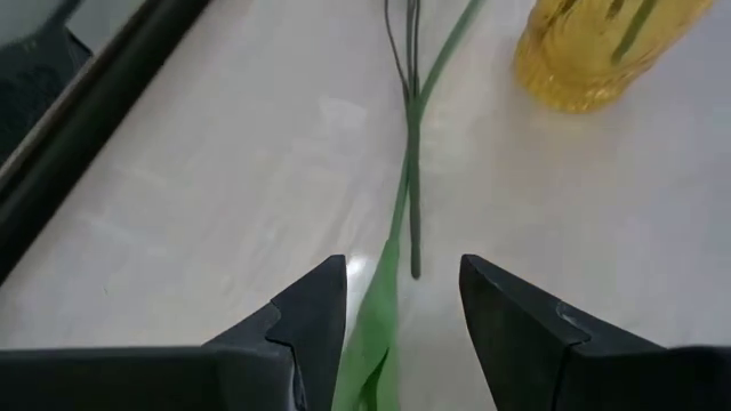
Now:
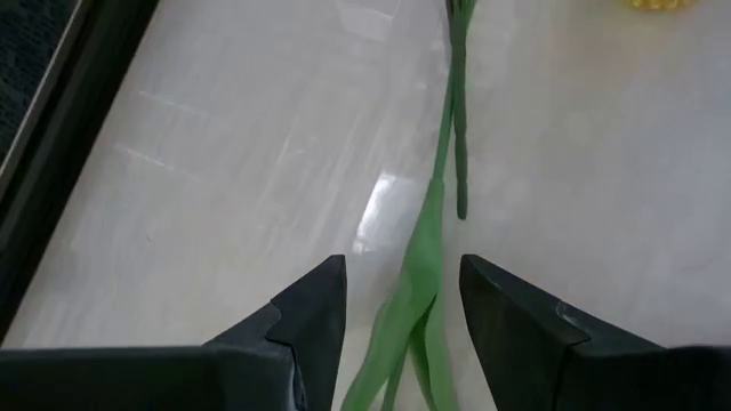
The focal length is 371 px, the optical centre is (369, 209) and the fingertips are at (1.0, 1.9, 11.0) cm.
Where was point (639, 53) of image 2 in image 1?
[562, 144]
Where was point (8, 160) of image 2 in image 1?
out of view
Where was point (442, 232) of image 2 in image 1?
[397, 289]
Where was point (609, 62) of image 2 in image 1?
[539, 150]
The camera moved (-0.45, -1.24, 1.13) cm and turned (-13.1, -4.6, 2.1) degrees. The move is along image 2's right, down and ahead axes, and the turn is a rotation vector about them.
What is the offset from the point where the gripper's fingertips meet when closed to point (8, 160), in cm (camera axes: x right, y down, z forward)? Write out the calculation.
Match in image 1: out of view, so can't triangulate
Depth by eye ~ 18.3 cm
Right of the camera ~ -18.0 cm
Down from the camera ~ -2.4 cm
From the fingertips = (right, down, depth) - fingertips = (-18.0, -2.4, 18.3) - (1.0, 1.9, 11.0) = (-19.0, -4.3, 7.3) cm
Would the fingertips close on that exact spot? no
